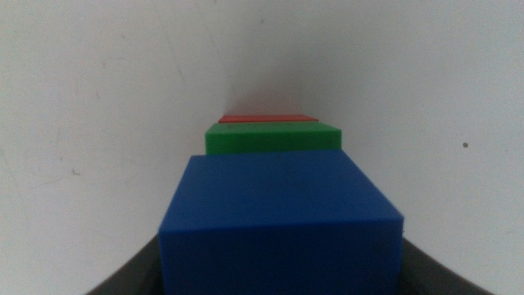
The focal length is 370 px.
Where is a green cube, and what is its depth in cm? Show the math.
Location: (273, 136)
Opposite edges: (206, 139), (341, 133)
Span in pixels = √((341 - 206)² + (139 - 133)²) = 135 px
Real span ≈ 5.4 cm
Distance = focal length · real span / span in pixels = 370 · 5.4 / 135 = 14.8 cm
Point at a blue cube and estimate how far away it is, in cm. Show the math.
Location: (281, 225)
Opposite edges: (162, 222), (402, 222)
Span in pixels = 402 - 162 = 240 px
Real span ≈ 5.4 cm
Distance = focal length · real span / span in pixels = 370 · 5.4 / 240 = 8.3 cm
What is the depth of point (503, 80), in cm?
23.4
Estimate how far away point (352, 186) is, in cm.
10.1
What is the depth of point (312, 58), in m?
0.23
